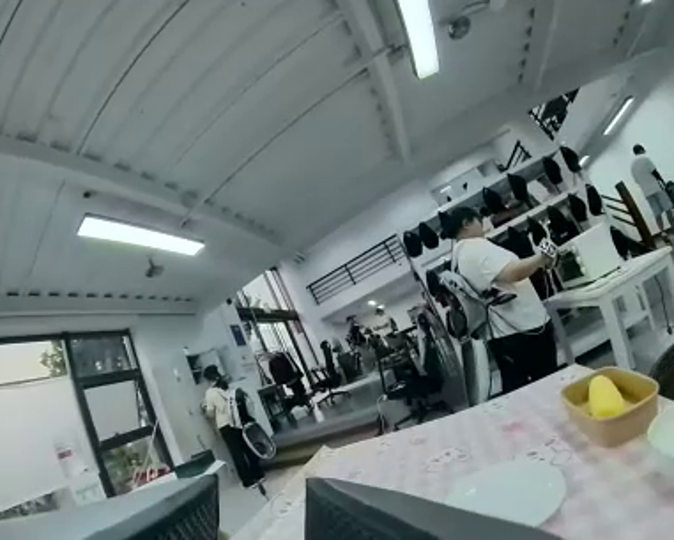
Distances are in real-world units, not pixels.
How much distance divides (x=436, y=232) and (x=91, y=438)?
14.594 feet

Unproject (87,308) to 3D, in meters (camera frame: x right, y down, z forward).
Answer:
(-3.082, 0.295, 2.427)

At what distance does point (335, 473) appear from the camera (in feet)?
1.698

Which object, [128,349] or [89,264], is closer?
[89,264]

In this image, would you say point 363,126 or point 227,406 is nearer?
point 227,406

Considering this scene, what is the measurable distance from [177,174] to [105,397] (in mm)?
2885

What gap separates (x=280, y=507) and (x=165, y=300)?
4.160 metres

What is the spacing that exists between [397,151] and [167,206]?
8.894 feet

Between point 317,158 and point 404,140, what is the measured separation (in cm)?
100.1

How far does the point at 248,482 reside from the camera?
227.1cm

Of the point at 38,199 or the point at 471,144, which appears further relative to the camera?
the point at 471,144

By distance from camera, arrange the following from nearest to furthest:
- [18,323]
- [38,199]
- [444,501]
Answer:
[444,501] < [38,199] < [18,323]

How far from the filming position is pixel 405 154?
11.309ft

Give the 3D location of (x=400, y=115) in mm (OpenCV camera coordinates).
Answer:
(677, -1537, 2742)

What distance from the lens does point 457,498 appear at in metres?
0.291

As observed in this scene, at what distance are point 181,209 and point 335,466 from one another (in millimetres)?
2459

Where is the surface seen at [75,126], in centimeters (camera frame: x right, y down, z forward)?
(-159.4, -112.1, 124.4)

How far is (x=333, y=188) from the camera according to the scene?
12.036ft

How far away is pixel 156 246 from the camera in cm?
214.0

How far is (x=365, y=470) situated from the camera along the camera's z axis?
0.491 m

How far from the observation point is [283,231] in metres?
3.913

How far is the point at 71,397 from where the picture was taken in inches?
73.45

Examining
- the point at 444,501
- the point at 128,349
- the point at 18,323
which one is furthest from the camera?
the point at 128,349
